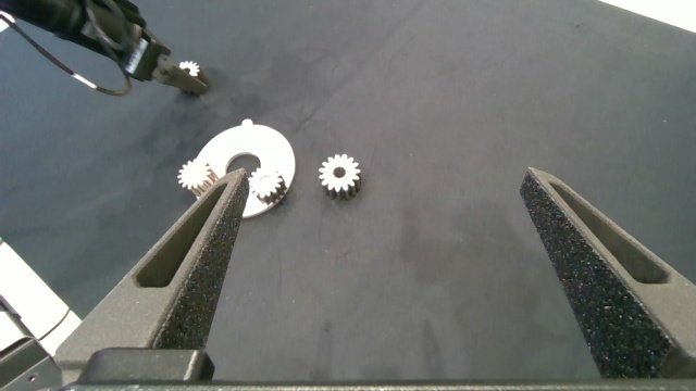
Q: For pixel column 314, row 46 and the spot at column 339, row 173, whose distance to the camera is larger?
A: pixel column 314, row 46
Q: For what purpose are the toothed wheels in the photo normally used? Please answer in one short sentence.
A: They are normally used to transmit rotation and torque between parts of a machine.
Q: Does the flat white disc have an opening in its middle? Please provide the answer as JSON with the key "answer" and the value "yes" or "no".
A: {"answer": "yes"}
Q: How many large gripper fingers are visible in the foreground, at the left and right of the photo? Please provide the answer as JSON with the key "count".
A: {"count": 2}
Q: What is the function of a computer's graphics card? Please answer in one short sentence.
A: A graphics card processes and outputs images to a display.
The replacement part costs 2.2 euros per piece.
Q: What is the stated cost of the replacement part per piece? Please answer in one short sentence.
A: The replacement part costs 2.2 euros per piece.
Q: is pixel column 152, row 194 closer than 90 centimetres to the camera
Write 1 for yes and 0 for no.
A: 1
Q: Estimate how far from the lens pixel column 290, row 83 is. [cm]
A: 54.1
